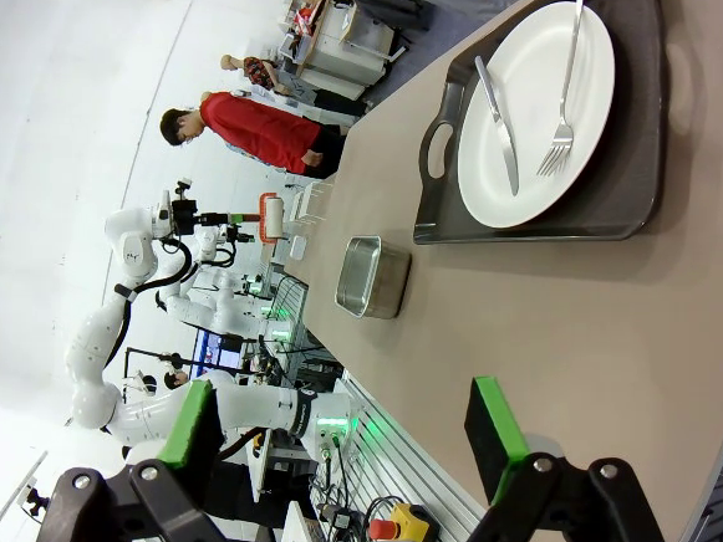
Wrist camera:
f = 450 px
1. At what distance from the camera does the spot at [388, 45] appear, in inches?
154.5 in from the camera.
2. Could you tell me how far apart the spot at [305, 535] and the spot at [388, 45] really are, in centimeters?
That's roughly 403.9 cm.
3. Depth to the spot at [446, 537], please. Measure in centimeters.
Looks like 63.9 cm.
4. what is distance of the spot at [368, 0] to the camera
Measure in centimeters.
Roughly 303.2 cm from the viewpoint.
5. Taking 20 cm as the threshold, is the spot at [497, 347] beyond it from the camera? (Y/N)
Y.
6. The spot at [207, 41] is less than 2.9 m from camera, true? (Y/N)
N.
